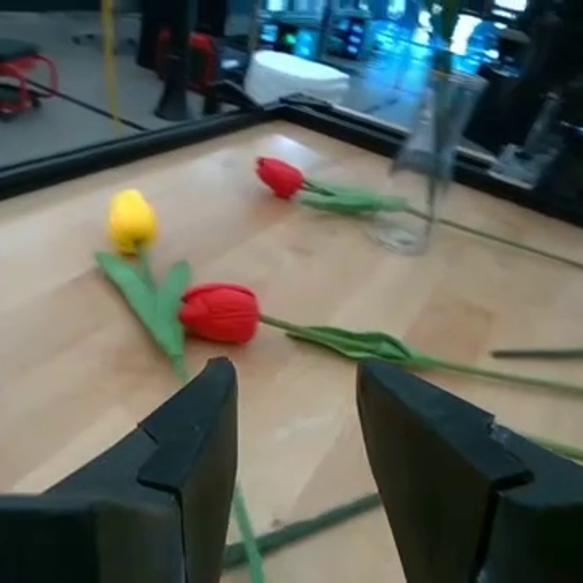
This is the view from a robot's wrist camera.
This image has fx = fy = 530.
Should someone who says the yellow tulip at [130, 219] appears left of the gripper in the wrist camera view be corrected?
a) no
b) yes
a
Seen from the camera, does reaching the red tulip at [219, 311] from its left put the hand between the yellow tulip at [130, 219] and the red tulip at [219, 311]?
a) no
b) yes
b
